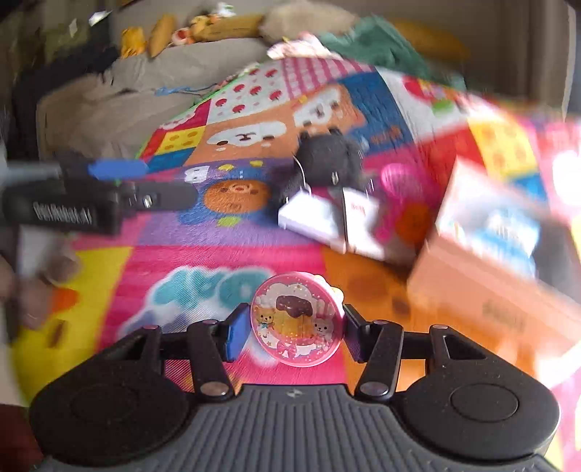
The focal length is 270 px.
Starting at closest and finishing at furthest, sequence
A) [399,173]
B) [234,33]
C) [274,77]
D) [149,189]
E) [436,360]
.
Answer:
[436,360], [149,189], [399,173], [274,77], [234,33]

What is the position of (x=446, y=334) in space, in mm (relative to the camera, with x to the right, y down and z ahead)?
(52, 31, 79)

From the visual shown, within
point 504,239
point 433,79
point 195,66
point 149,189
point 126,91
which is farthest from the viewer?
point 126,91

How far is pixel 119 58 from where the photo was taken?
1.30 m

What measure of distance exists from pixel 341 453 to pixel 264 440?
0.01 meters

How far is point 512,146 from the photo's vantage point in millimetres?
298

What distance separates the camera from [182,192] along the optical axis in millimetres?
153

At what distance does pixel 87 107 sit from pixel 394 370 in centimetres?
170.2

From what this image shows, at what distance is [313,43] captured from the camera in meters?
0.68

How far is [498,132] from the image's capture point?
0.31m

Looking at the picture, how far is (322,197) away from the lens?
1.091 ft

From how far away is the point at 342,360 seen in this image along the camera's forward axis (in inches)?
7.16

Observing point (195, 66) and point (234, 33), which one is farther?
point (195, 66)

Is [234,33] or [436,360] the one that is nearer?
[436,360]

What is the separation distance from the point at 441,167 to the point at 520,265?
0.21 meters

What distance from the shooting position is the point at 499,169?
1.029ft

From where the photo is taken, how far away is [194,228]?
0.918 feet

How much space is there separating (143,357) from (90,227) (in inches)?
2.70

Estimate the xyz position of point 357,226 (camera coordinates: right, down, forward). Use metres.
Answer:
(0.061, -0.019, 0.258)

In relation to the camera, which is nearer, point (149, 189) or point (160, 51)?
point (149, 189)

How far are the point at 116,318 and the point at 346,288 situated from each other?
0.665 feet

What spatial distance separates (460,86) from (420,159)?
18.58 inches

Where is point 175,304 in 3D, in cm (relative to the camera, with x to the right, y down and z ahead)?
(-9.9, 5.0, 20.8)
